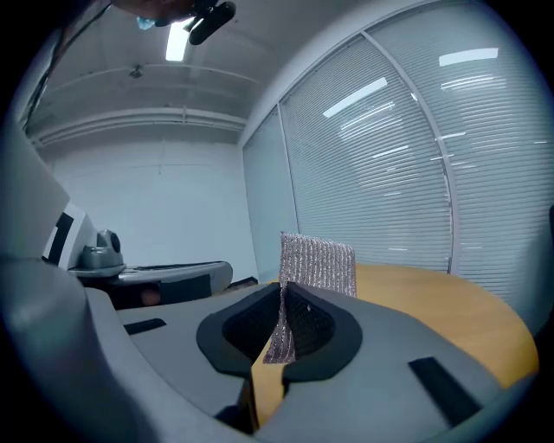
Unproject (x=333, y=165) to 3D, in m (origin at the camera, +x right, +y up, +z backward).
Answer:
(0.348, 0.368, -0.798)

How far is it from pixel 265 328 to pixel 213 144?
8.239 feet

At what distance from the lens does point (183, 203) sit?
1639mm

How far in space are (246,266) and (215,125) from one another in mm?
2314

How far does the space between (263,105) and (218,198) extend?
4.755 feet

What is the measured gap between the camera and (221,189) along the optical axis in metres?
1.891

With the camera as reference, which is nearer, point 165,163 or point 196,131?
point 165,163

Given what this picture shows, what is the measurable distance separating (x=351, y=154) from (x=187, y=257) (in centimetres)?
225.0

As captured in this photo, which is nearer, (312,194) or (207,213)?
(312,194)

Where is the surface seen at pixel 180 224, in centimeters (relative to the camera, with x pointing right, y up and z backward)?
(-145.6, -5.4, -160.9)

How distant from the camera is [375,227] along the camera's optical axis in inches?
25.09

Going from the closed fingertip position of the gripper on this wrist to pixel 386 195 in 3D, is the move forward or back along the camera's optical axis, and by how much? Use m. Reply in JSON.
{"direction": "forward", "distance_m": 0.462}

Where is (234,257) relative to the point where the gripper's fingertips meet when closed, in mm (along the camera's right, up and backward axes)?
(-734, -522, -1832)

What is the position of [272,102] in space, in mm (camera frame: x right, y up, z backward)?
(-107, 1372, -1203)

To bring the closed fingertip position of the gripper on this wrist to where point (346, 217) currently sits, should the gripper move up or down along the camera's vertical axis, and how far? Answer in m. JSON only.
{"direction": "up", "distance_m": 0.073}

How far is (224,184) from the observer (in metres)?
1.918

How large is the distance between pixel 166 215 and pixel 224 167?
3.759 feet

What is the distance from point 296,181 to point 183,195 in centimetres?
166.2

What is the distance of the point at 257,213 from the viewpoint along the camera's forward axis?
1776 mm

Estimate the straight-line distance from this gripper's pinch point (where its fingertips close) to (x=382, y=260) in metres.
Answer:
0.783

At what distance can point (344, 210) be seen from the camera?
2.561ft

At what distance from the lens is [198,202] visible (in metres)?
1.736

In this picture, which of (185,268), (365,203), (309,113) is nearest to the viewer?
(185,268)

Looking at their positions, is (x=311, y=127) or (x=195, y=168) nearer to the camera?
(x=311, y=127)

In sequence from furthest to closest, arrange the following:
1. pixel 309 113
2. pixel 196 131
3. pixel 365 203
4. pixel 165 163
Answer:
pixel 196 131, pixel 165 163, pixel 309 113, pixel 365 203

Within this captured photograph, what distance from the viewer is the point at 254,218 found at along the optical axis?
189.8 cm

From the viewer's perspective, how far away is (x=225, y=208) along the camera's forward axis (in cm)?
191.1
